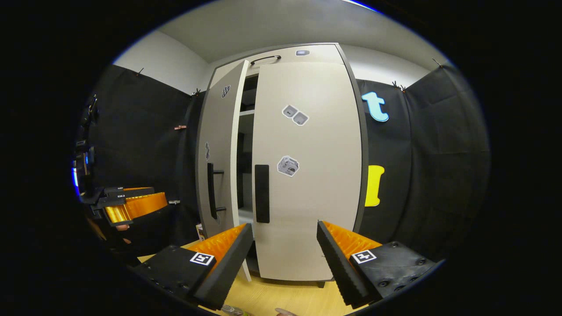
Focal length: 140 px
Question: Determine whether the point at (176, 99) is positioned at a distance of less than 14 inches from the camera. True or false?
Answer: false

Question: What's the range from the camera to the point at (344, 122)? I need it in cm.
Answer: 27.4 centimetres

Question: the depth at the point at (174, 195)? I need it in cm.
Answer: 88.9 centimetres

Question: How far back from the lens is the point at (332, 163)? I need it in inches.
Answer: 10.9 inches

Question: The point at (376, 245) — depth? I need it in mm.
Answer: 69 millimetres

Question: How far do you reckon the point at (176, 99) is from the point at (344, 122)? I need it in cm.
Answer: 134.9 centimetres

